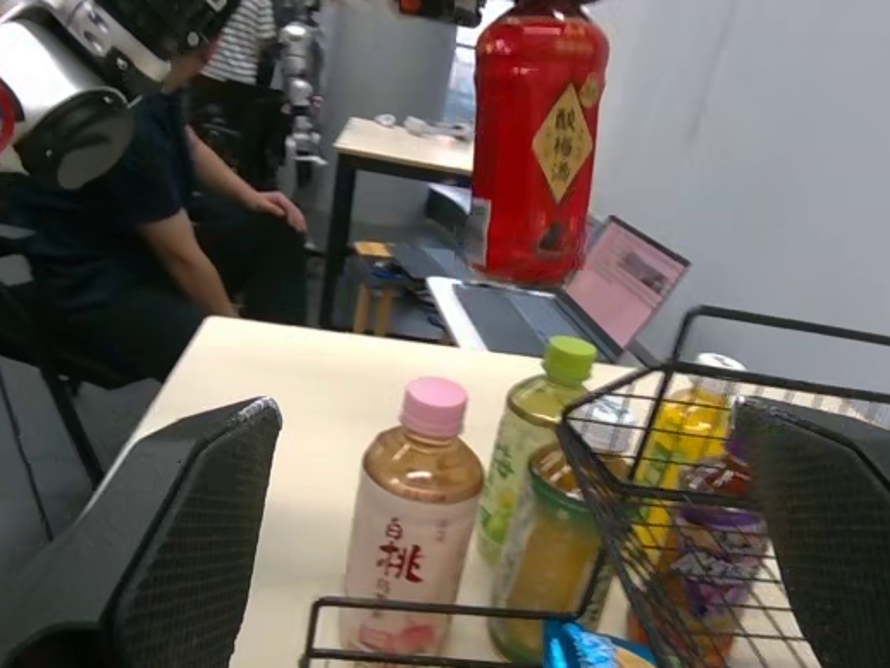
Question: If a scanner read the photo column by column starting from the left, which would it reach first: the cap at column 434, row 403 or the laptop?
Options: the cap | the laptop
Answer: the cap

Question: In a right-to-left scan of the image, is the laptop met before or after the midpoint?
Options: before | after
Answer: before

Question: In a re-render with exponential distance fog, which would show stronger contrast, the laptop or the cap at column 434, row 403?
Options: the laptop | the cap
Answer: the cap

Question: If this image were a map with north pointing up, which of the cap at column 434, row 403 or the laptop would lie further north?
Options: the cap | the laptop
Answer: the laptop

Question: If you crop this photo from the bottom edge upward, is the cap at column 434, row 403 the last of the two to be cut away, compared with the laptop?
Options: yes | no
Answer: no

